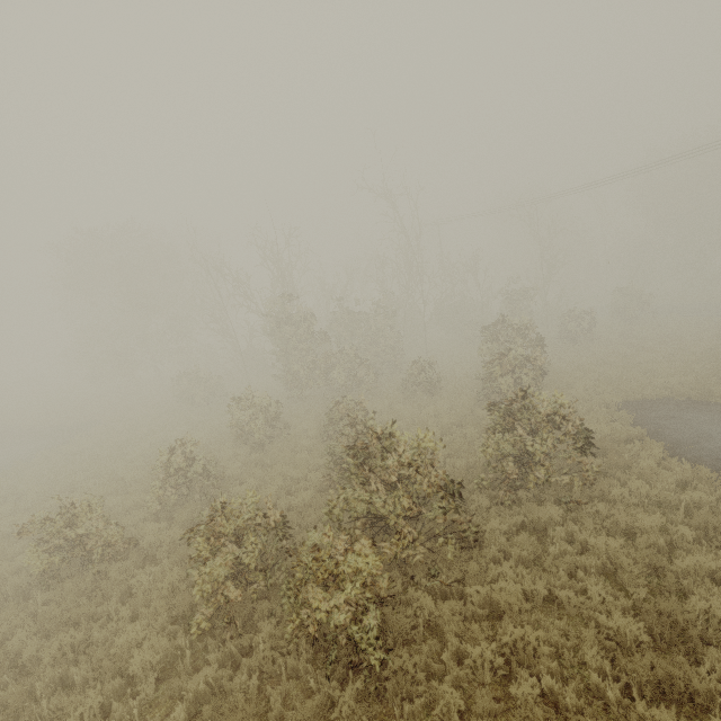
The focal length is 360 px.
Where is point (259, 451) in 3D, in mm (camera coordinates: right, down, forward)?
(-4191, 3770, 14984)

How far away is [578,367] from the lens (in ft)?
60.7

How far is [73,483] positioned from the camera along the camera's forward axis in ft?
46.4

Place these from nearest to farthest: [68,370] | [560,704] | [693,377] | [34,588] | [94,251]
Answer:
[560,704]
[34,588]
[693,377]
[94,251]
[68,370]

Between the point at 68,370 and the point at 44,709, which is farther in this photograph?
the point at 68,370

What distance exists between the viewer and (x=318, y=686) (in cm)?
526

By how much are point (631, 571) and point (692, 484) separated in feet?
12.0

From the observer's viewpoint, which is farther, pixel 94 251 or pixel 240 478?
pixel 94 251

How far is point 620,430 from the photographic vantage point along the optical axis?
1194cm

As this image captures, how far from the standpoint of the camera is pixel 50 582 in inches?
329

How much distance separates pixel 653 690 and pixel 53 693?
9.50m

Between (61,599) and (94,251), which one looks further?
(94,251)

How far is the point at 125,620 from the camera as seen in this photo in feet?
24.0

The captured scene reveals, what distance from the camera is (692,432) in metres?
11.8

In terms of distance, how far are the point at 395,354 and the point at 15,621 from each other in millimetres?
20512

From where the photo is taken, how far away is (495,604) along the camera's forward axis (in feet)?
21.4

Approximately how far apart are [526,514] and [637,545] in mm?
2064

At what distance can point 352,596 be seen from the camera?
5441 mm

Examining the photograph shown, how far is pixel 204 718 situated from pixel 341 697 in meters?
2.08

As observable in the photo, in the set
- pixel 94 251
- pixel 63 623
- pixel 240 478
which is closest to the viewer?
pixel 63 623

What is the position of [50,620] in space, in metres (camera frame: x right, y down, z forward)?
(-6.42, 5.37, 7.46)
